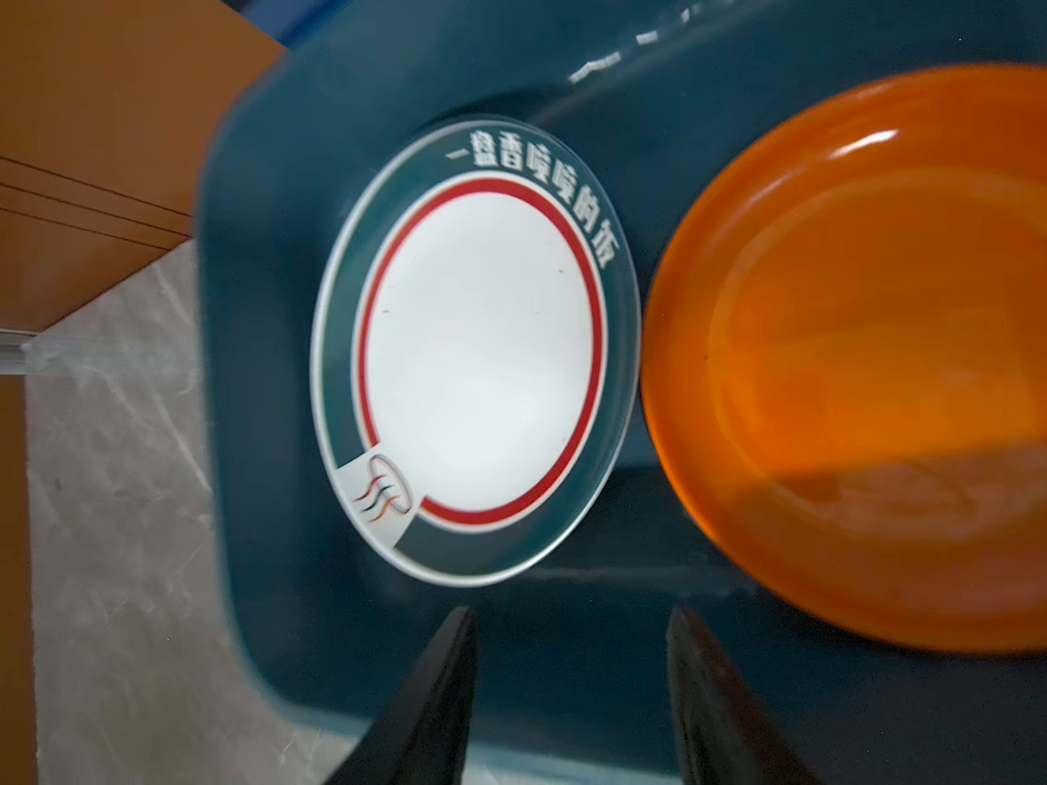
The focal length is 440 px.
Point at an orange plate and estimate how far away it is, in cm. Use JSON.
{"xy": [927, 366], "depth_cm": 13.5}
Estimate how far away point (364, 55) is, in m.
0.181
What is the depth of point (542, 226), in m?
0.185
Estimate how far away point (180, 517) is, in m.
0.348
